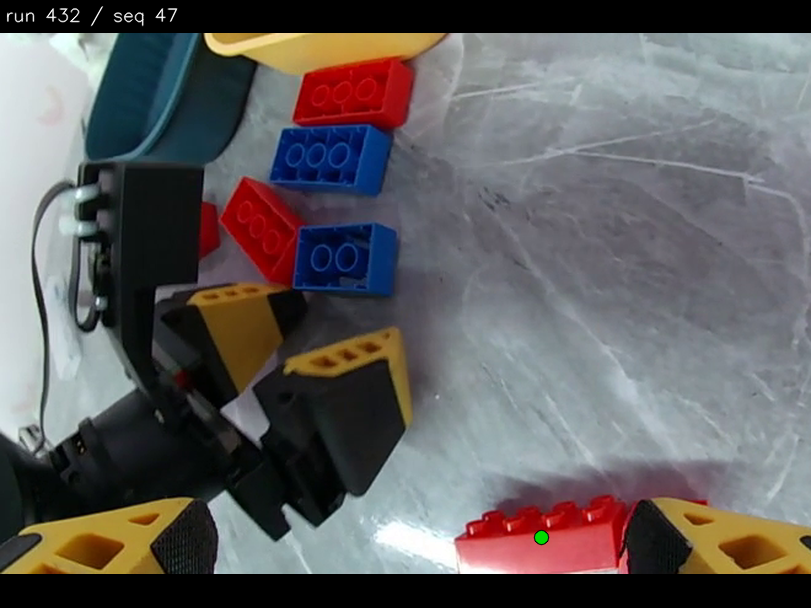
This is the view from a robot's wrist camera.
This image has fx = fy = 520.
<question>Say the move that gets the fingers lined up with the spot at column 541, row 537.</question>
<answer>4.3 centimeters right, then 7.4 centimeters down</answer>
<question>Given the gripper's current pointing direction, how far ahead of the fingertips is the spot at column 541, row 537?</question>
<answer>4.6 centimeters</answer>
